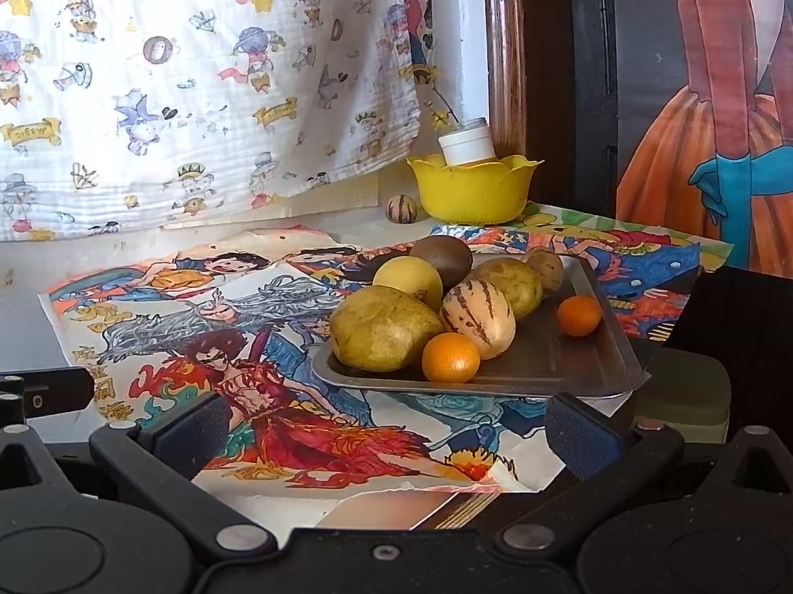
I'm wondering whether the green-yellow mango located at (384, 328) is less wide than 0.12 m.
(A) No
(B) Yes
B
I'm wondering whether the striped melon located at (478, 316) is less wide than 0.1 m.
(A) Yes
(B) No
A
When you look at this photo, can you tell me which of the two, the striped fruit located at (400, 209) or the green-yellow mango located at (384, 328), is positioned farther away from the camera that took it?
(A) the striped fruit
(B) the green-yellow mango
A
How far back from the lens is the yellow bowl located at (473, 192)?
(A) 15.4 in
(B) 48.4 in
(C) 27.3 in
C
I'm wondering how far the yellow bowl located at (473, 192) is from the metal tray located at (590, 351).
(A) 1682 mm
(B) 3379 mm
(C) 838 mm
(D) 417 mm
D
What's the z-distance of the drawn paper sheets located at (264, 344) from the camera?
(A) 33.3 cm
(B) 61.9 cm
A
